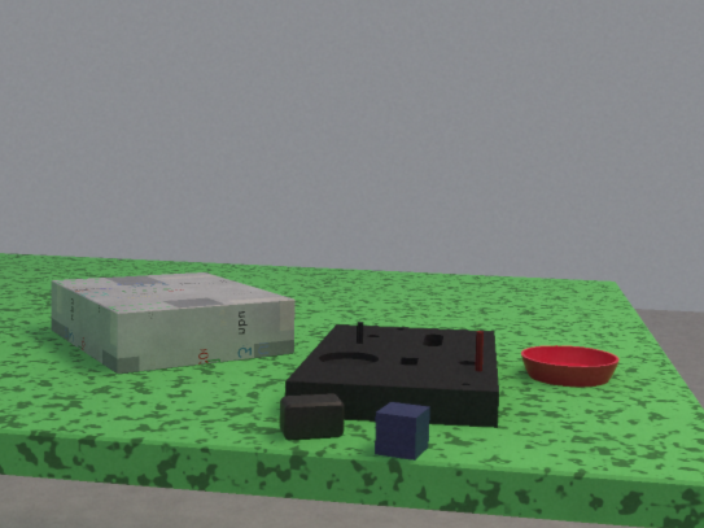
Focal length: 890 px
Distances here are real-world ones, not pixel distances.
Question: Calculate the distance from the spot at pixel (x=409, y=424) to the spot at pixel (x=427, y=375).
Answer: 10.8 cm

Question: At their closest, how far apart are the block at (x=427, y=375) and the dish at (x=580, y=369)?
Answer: 2.2 cm

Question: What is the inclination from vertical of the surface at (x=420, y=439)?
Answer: 0°

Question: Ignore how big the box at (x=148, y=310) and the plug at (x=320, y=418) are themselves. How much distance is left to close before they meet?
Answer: 18.4 cm

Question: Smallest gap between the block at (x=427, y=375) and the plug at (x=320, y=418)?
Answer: 0.5 cm

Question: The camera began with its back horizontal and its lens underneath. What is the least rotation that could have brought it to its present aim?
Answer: 83°

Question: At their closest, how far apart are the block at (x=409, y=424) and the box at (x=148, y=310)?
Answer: 25.4 cm

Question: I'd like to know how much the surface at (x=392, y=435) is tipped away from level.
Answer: 90°

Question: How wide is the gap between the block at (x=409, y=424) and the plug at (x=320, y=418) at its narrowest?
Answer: 3.1 cm

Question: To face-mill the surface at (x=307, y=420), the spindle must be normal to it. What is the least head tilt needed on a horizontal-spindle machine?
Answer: 0°

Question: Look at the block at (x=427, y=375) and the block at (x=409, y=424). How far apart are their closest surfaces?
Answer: 4.3 cm

